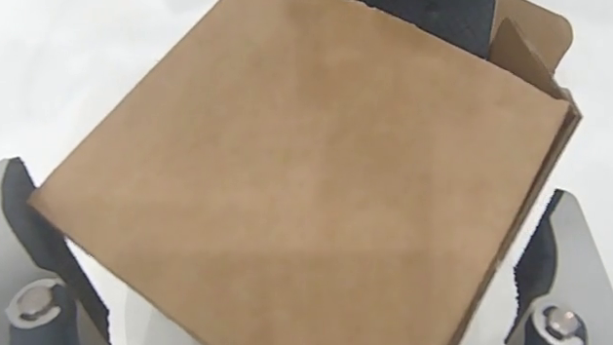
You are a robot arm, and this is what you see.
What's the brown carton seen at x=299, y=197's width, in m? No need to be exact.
around 0.08 metres

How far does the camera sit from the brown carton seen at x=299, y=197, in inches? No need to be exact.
around 4 inches

